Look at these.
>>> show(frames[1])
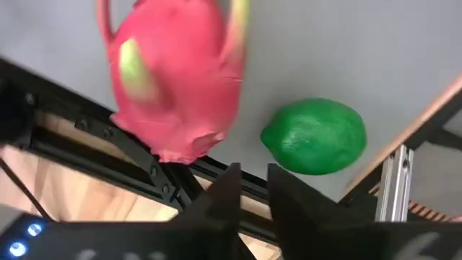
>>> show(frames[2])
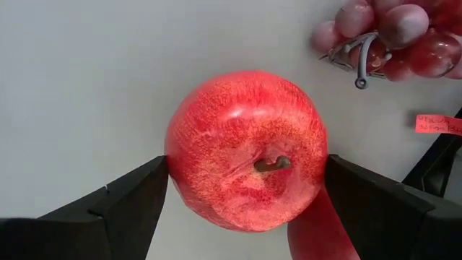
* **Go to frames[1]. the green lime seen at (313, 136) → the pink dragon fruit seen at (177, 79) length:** 4 inches
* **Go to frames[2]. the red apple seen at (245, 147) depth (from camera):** 3 inches
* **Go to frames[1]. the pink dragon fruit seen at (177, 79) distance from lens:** 5 inches
